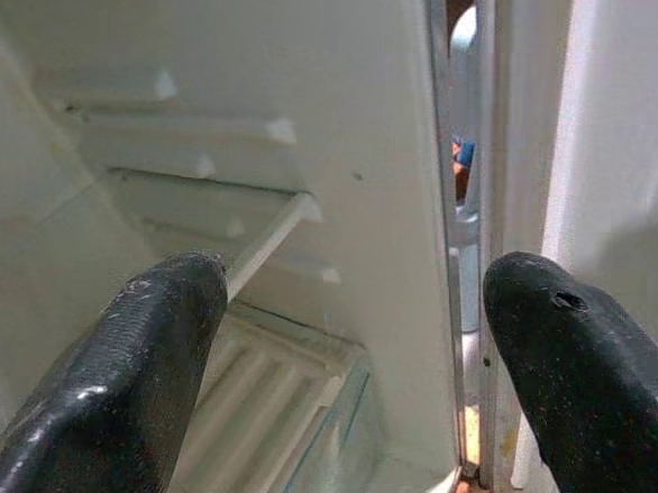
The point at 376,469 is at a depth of 540 mm.
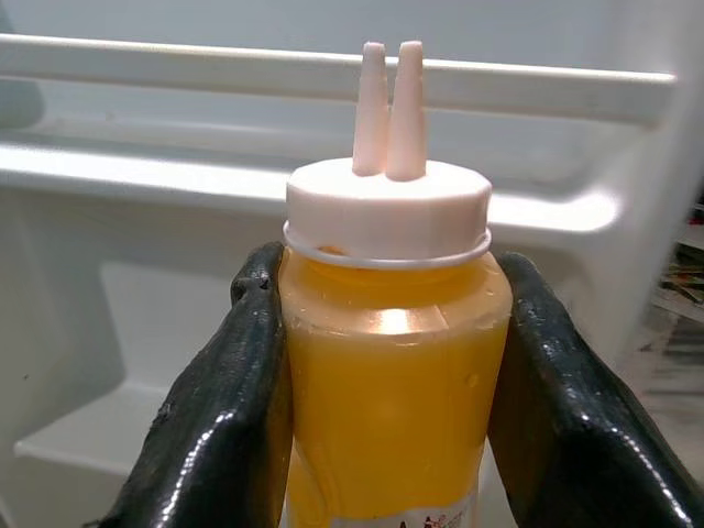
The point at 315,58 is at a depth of 130 mm.
